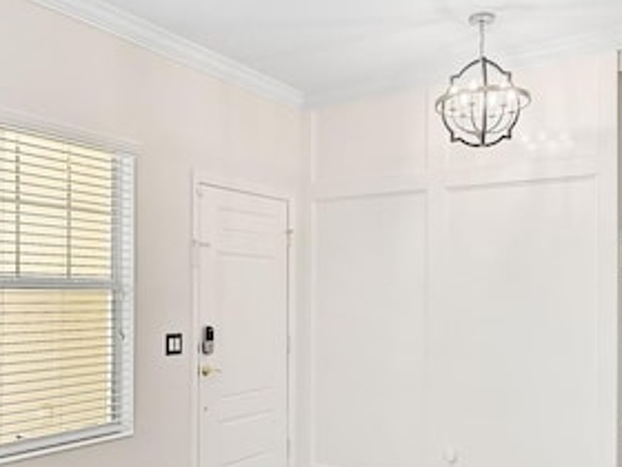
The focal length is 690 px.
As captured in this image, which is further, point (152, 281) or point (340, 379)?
point (340, 379)

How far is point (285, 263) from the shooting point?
4.81 meters

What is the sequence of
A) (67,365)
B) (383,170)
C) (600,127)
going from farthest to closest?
(383,170)
(600,127)
(67,365)

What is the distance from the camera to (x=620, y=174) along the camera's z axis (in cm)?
385

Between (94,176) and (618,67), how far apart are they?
9.38 feet

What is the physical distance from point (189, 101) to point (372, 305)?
1771mm

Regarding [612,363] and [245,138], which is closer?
[612,363]

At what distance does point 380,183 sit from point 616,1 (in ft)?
5.65

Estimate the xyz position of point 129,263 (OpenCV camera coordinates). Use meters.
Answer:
(-0.96, 0.17, 3.62)

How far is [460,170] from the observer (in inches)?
171

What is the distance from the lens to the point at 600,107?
3916 mm

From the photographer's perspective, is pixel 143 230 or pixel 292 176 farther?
pixel 292 176

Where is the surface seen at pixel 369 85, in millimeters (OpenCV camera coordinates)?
(385, -962, 4675)

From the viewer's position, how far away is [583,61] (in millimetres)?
4005

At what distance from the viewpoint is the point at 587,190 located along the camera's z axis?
12.8 feet

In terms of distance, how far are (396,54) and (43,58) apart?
198 centimetres

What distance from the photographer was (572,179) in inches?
156

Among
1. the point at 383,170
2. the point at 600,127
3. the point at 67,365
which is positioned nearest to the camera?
the point at 67,365

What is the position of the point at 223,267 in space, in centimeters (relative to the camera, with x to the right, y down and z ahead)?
(-55, 22, 428)

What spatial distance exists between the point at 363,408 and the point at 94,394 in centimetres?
193

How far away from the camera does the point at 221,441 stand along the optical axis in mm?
4173

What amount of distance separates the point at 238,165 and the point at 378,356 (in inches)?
61.6

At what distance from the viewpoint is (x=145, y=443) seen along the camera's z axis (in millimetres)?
3644
